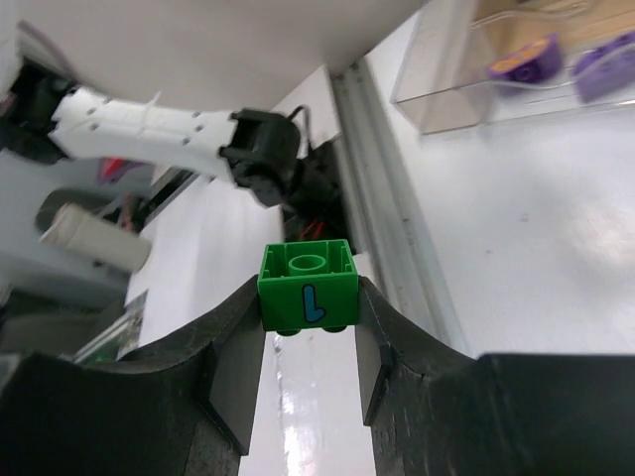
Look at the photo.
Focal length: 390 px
(1) The green brick at [308, 280] is where the purple rounded lego at [613, 74] has to end up. Which way does it move, left or right? Answer in JSON.
Solution: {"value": "left"}
(2) Is the width of the green brick at [308, 280] small enough for fingers that open to 1.7 cm? Answer in JSON.
Solution: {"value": false}
(3) In terms of distance from the camera, is the purple rounded lego at [613, 74] closer or farther than the green brick at [308, 280]? Answer in JSON.
Solution: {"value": "farther"}
